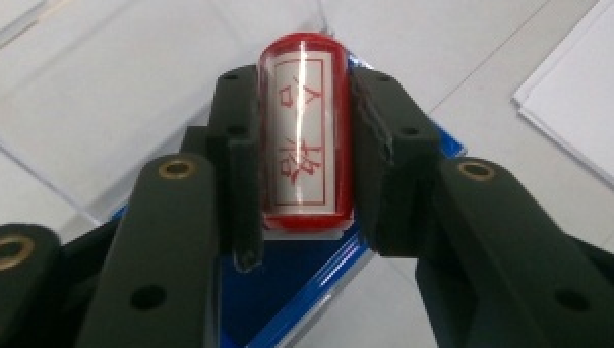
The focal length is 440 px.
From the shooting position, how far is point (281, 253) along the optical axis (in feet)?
0.589

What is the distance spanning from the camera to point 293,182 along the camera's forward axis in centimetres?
10.1

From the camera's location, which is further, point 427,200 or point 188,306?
point 427,200

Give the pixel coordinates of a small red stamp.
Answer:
(305,133)

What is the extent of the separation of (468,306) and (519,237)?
0.046ft

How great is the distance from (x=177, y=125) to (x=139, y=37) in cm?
5.6

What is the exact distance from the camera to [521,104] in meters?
0.218

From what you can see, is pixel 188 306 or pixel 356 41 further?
pixel 356 41

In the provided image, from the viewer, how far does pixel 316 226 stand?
0.102 metres

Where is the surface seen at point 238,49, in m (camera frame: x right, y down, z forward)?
(-0.035, -0.064, 0.222)

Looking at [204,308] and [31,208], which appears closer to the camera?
[204,308]

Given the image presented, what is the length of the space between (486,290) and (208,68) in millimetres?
186

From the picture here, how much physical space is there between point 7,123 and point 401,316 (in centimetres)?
20.5

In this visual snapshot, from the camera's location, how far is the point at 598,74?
0.738 feet

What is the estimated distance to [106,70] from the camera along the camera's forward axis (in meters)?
0.215

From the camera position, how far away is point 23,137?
203 millimetres

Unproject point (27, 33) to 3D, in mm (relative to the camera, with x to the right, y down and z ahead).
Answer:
(-149, -75, 220)

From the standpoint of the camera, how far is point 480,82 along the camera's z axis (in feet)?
0.732
